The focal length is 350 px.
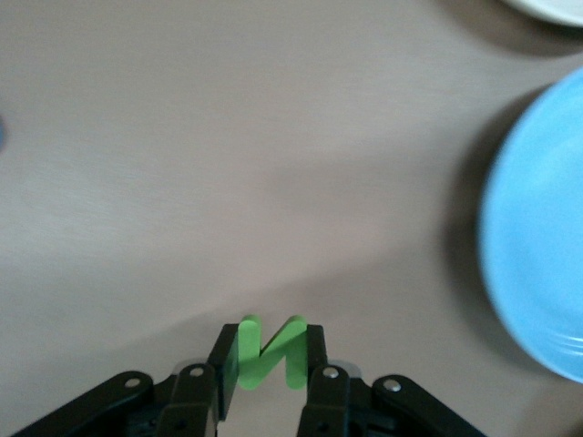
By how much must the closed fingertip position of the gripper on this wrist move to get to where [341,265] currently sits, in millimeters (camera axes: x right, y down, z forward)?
(38, -37, 46)

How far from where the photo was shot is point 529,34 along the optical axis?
0.674 feet

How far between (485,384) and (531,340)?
4.3 cm

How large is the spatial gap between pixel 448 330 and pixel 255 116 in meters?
0.175

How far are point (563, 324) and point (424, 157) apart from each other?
0.134 m

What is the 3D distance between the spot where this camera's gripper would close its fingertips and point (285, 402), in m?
0.072

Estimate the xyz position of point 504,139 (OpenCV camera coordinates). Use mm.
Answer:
(126, -50, 211)

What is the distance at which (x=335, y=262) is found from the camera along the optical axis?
0.210m

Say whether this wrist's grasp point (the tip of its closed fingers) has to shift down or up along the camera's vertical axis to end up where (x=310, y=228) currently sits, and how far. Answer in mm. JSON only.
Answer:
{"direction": "up", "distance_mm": 59}

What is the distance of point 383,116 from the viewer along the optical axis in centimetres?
20.4

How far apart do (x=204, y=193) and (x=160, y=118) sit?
1.86 inches

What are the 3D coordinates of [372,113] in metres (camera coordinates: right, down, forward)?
(0.045, -0.063, 0.203)

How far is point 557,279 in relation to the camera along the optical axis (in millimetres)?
214

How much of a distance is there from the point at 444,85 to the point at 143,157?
0.583 feet

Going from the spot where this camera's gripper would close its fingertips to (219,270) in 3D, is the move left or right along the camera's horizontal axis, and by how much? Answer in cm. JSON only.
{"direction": "left", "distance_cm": 3.3}

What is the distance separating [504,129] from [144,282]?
231 mm

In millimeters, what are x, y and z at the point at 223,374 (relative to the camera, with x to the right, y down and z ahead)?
(-25, 54, 125)

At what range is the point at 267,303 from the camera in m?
0.209

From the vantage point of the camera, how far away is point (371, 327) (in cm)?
21.6

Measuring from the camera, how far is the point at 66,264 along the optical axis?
199mm

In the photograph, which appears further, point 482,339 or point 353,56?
point 482,339

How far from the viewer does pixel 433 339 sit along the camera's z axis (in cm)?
21.9

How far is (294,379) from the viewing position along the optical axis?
5.95 inches

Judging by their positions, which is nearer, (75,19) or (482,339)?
(75,19)
